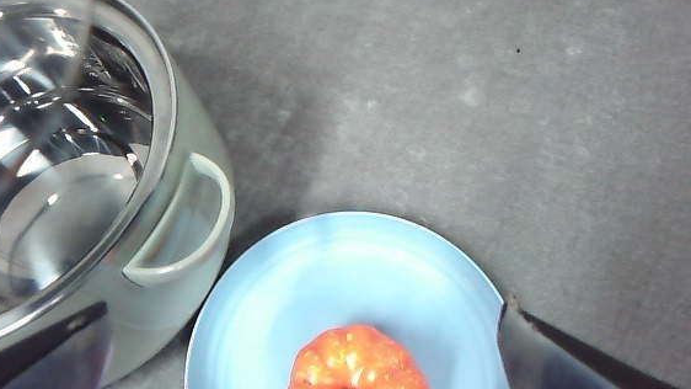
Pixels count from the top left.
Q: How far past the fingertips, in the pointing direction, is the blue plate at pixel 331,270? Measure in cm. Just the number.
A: 22.0
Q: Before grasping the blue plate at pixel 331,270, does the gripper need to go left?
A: no
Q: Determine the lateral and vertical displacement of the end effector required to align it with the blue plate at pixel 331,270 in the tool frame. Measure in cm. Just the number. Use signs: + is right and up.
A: 1.7, -10.1
